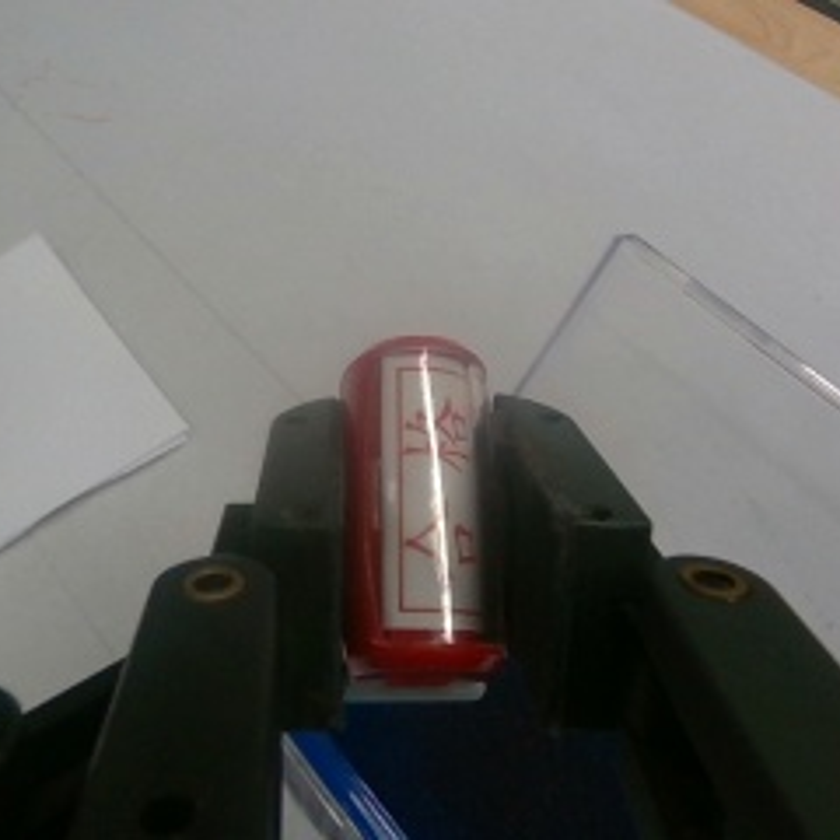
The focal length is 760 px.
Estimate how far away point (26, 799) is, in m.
0.060
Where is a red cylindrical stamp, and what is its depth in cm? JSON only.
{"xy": [414, 393], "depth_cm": 9.8}
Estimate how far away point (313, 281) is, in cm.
27.8
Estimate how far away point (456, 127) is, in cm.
32.8
